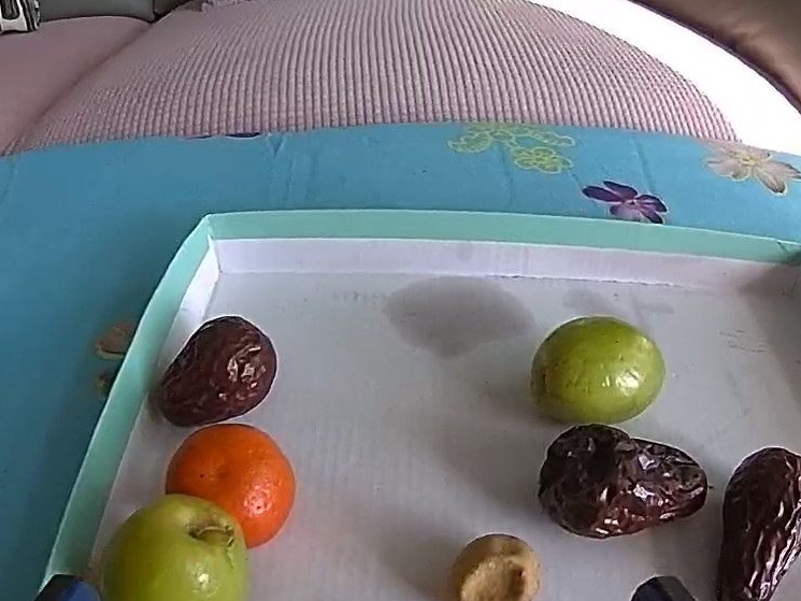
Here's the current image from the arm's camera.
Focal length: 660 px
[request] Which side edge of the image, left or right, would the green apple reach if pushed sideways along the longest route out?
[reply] right
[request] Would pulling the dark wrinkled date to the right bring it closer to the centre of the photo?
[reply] yes
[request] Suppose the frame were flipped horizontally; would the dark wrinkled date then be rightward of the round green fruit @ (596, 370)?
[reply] yes
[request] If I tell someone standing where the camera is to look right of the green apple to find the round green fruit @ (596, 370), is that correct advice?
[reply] yes
